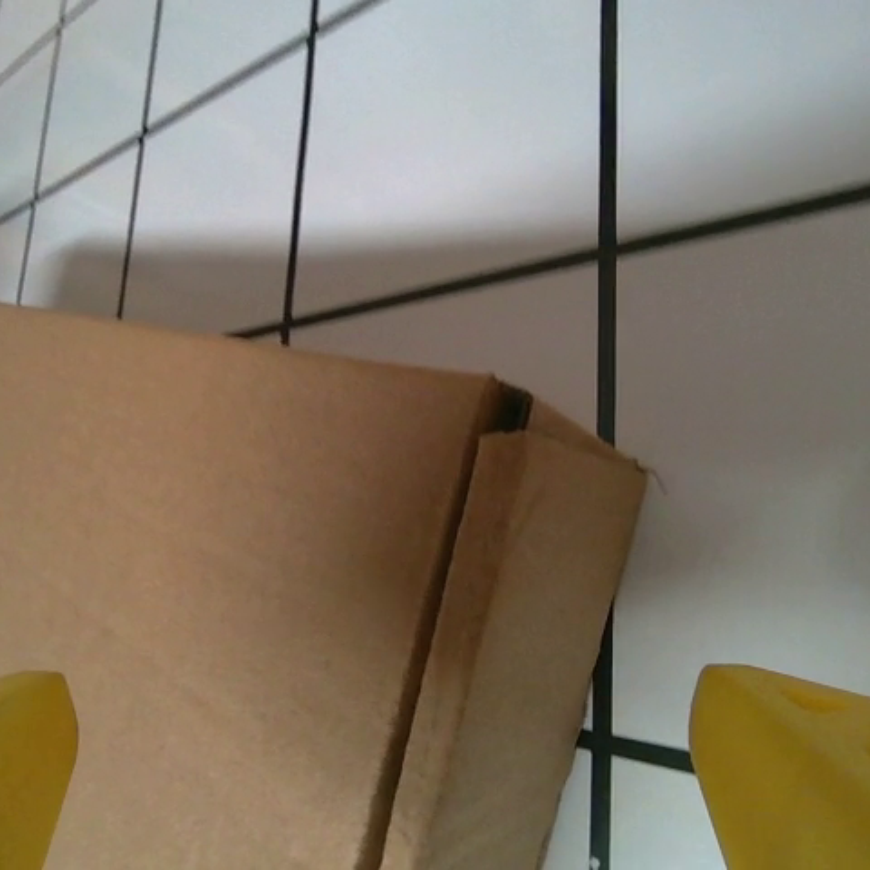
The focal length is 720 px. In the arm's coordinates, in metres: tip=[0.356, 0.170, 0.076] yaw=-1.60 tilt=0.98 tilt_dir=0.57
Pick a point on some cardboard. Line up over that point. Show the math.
Cardboard: pixel (316, 589)
Where the gripper would land: (438, 701)
Error right in the image ≈ -0.022 m
Error up in the image ≈ 0.017 m
Image right, in the arm's axes = (cos(yaw), sin(yaw)) = (cos(-1.60), sin(-1.60)) = (-0.029, -1.000)
Image up, in the arm's axes = (-sin(yaw), cos(yaw)) = (1.000, -0.029)
Move = error right × image right + error up × image up = -0.022 × (-0.029, -1.000) + 0.017 × (1.000, -0.029) = (0.018, 0.022) m
Goal = tip + move = (0.356, 0.170) + (0.018, 0.022) = (0.374, 0.192) m
Distance to move = √(0.018² + 0.022²) = 0.028 m
Lined up before moving (within 0.02 m)? 0.028 ≥ 0.02, so no
